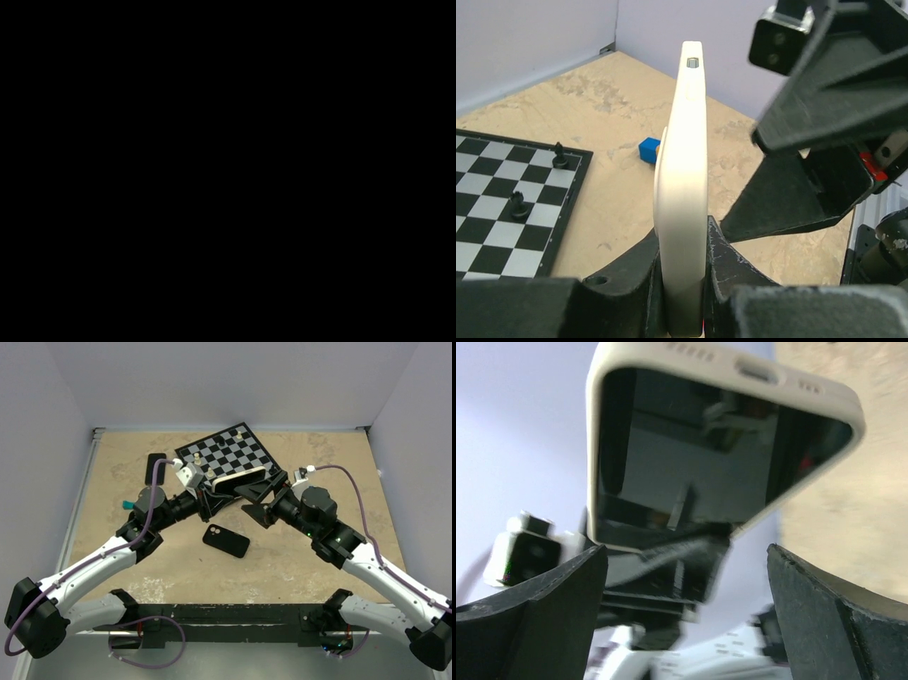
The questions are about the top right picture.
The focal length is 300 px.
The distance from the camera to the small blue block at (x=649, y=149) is 21.4 in.
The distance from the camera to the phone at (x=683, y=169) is 3.0 in.
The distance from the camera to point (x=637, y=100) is 27.5 in.
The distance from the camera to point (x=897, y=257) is 15.4 in.
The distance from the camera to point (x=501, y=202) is 17.0 in.
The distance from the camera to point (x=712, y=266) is 3.3 in.
